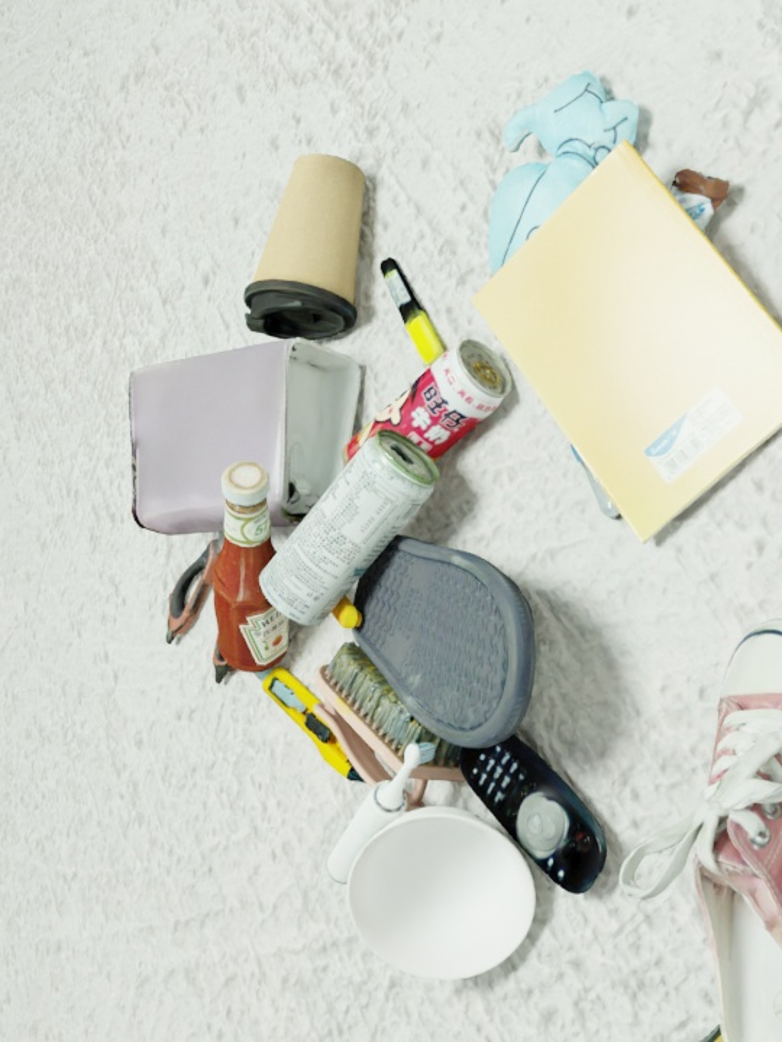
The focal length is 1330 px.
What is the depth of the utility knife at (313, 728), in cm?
104.2
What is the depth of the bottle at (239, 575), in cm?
101.2
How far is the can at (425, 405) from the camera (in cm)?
95.7
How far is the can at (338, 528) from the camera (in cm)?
94.0
